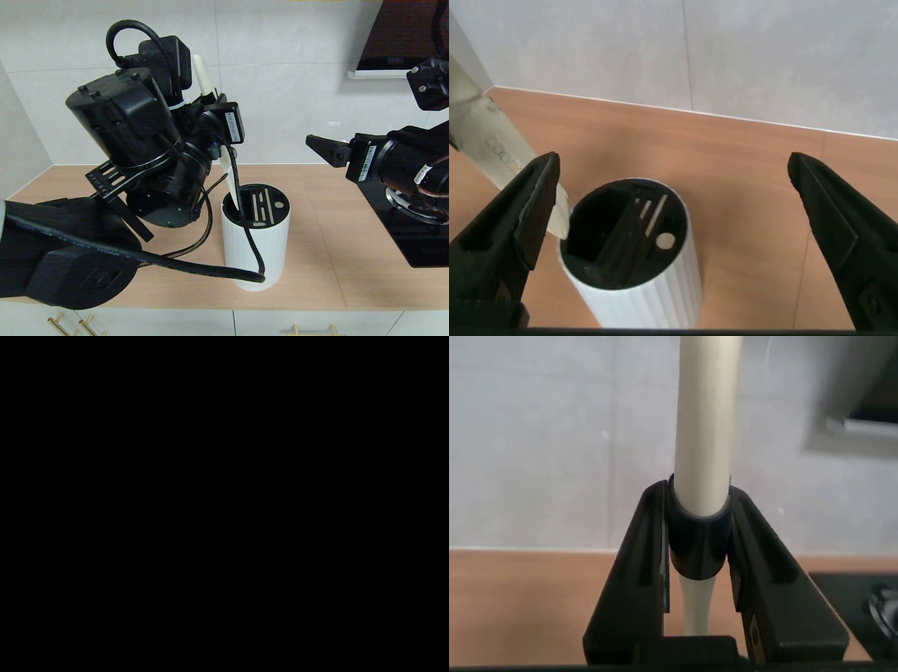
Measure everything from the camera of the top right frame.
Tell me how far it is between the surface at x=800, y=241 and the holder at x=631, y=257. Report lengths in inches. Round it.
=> Best guess: 13 in.
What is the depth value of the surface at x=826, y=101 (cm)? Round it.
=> Around 63 cm.
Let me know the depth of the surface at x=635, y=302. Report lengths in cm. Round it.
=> About 30 cm.
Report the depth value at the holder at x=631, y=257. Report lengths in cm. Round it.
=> 32 cm.
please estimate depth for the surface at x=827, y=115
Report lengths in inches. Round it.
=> Maybe 26 in.
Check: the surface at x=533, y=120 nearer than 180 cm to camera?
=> yes
